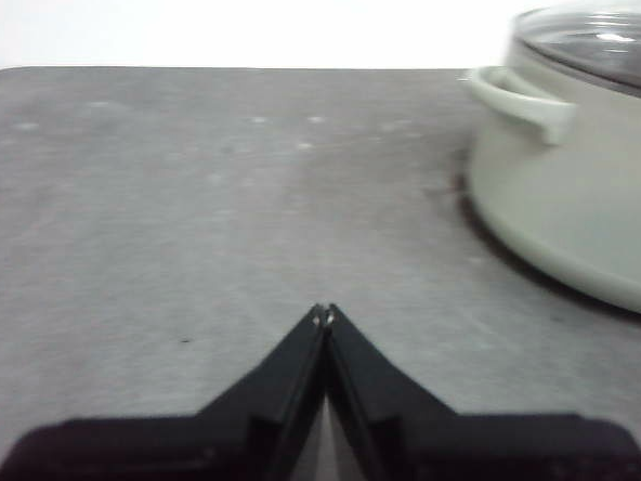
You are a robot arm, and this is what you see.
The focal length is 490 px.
Prompt: In 3D, how far are the fingertips from the pot at pixel 576,199?
Response: 21.2 cm

